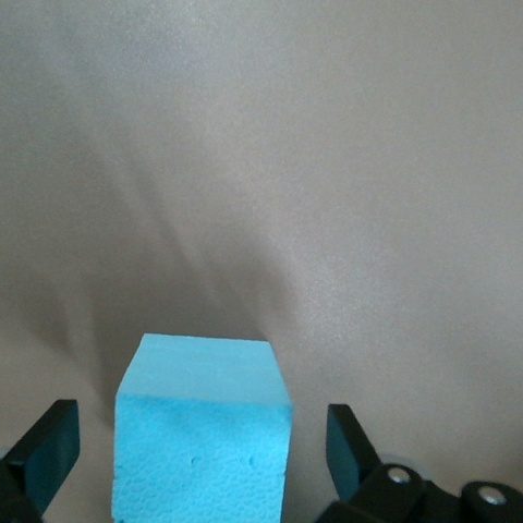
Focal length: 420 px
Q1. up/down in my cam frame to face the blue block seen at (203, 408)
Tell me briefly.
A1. Up, toward the blue block seen at (203, 408).

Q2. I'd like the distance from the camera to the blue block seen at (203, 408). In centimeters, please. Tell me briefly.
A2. 12.9 cm, roughly.

